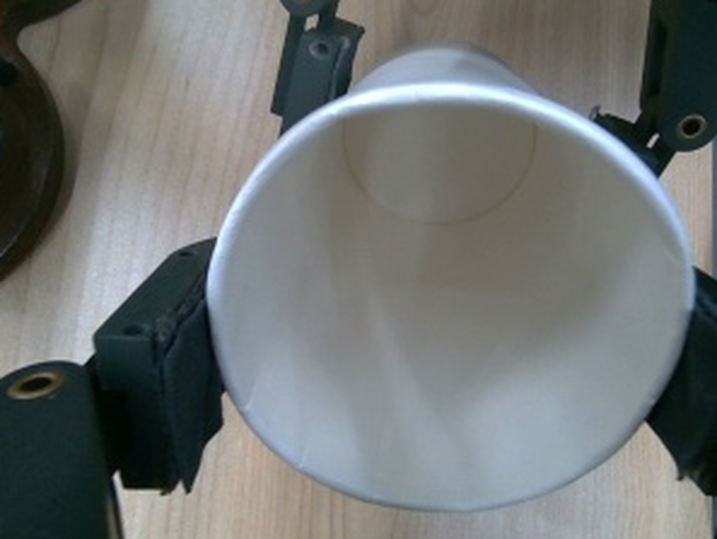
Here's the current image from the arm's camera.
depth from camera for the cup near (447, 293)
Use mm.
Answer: 120 millimeters.
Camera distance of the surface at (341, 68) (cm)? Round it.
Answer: 9 centimeters.
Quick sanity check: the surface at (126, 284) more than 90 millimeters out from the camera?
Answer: Yes.
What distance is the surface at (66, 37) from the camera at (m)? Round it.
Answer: 0.18 meters.
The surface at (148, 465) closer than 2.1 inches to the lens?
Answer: No.
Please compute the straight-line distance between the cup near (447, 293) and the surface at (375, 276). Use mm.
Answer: 17 millimeters.
